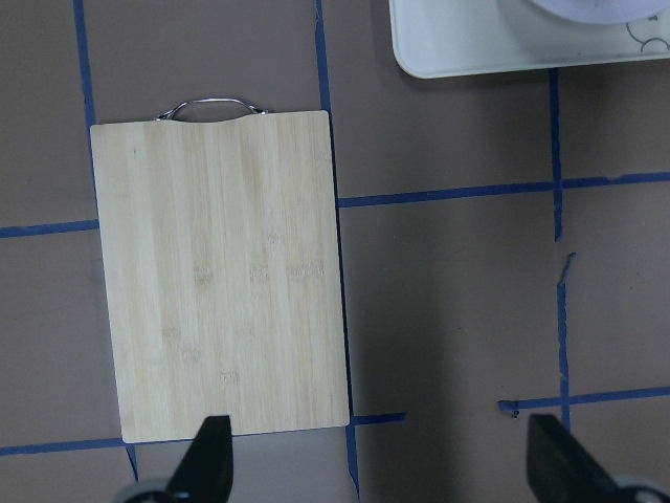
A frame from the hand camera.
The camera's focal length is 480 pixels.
right of the claw: the bamboo cutting board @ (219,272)?
No

How much more must the gripper move forward for its fingers to be level with the bamboo cutting board?
0.348 m ahead.

